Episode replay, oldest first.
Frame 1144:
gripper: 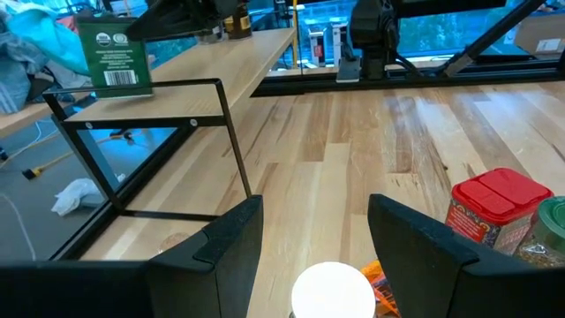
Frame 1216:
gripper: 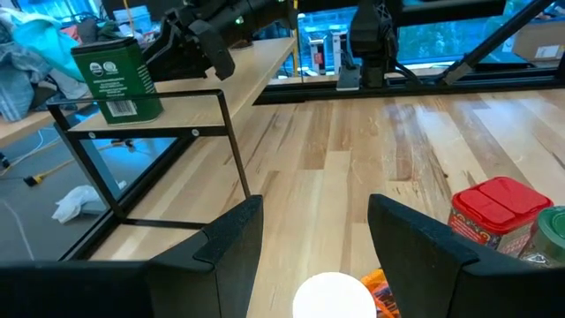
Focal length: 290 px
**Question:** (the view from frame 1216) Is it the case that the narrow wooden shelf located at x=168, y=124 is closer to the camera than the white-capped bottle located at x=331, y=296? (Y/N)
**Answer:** N

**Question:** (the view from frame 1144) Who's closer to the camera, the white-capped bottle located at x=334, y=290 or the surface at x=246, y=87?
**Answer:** Should be the white-capped bottle located at x=334, y=290.

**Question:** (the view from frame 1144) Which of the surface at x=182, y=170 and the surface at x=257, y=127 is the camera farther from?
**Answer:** The surface at x=257, y=127 is further.

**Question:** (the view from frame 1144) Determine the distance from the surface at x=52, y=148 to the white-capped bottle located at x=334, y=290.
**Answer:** 309 cm

